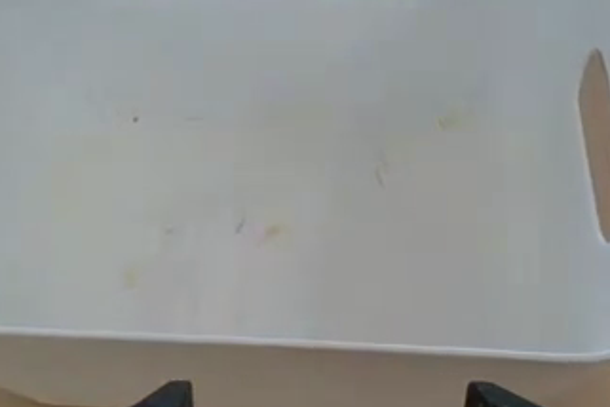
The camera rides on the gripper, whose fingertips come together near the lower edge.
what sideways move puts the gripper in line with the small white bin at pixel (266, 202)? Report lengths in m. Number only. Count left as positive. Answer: 0.012
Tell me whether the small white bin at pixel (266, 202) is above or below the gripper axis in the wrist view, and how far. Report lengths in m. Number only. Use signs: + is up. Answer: 0.010
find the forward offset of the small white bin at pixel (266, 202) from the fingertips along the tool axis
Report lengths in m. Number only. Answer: 0.130
